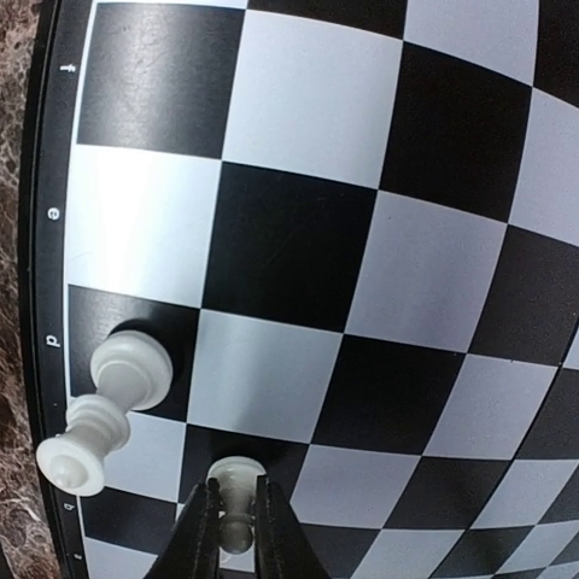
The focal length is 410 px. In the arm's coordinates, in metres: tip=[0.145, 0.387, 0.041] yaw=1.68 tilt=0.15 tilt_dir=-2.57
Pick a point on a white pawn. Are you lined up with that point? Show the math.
White pawn: pixel (238, 480)
Going straight down, the gripper lands at: (237, 500)
Gap right in the image ≈ 0.001 m
Gap up in the image ≈ 0.005 m
Image right, in the arm's axes = (cos(yaw), sin(yaw)) = (cos(1.68), sin(1.68)) = (-0.109, 0.994)
Image up, in the arm's axes = (-sin(yaw), cos(yaw)) = (-0.994, -0.109)
Move = gap right × image right + gap up × image up = 0.001 × (-0.109, 0.994) + 0.005 × (-0.994, -0.109) = (-0.005, 0.000) m
Target = tip + move = (0.145, 0.387) + (-0.005, 0.000) = (0.140, 0.387) m
Distance to move = √((-0.005)² + 0.000²) = 0.005 m
Lined up (within 0.02 m)? 0.005 < 0.02, so yes
